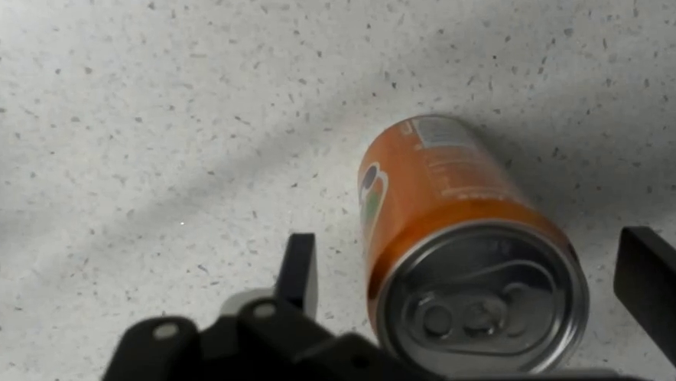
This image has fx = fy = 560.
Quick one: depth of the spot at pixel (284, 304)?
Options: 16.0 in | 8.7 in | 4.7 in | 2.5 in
4.7 in
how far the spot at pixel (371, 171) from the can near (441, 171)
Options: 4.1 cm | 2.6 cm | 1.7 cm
4.1 cm
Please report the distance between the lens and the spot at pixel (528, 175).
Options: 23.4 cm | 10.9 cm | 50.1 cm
23.4 cm
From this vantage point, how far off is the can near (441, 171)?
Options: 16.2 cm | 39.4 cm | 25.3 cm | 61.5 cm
16.2 cm
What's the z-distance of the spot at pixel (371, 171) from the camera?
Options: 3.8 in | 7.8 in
7.8 in
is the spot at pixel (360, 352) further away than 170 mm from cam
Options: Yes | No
No
